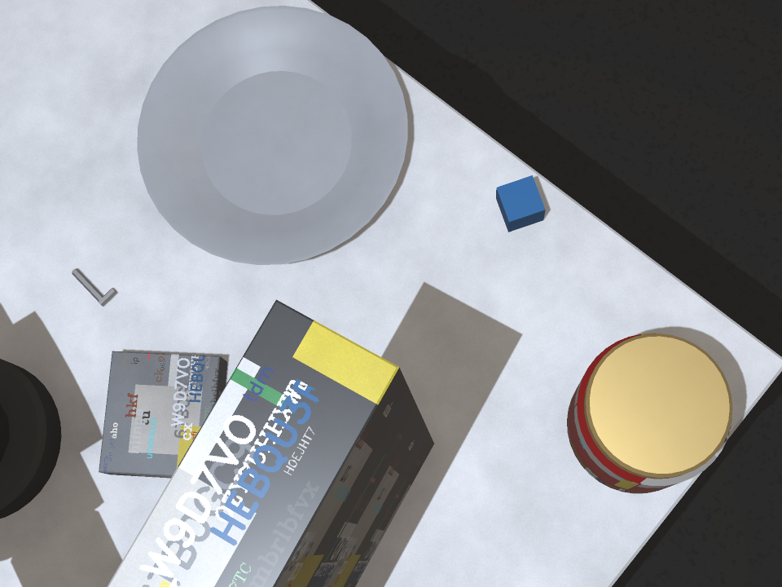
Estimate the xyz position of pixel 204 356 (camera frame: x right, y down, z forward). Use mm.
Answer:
(-121, 41, 758)

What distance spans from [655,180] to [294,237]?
0.980m

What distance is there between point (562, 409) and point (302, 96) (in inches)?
11.04

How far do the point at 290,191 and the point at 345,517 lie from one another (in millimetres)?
328

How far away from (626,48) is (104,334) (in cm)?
111.9

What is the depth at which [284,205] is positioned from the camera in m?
0.799

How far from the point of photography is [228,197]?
0.803 metres

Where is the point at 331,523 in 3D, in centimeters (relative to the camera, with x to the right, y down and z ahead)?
(-2.5, 9.7, 49.2)

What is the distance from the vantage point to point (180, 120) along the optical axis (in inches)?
31.94

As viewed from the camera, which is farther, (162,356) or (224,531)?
(162,356)

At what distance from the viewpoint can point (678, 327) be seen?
0.764m

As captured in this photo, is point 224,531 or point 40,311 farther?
point 40,311

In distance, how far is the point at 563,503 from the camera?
0.745 meters

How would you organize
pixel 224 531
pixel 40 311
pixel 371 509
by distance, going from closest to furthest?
pixel 224 531 < pixel 371 509 < pixel 40 311

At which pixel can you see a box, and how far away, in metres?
(156, 410), 0.753 metres

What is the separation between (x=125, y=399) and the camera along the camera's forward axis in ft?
2.481

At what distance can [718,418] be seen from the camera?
64.1 centimetres

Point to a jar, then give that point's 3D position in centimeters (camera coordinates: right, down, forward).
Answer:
(649, 413), at (14.3, 6.6, 64.4)

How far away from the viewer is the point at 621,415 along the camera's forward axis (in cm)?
64.5
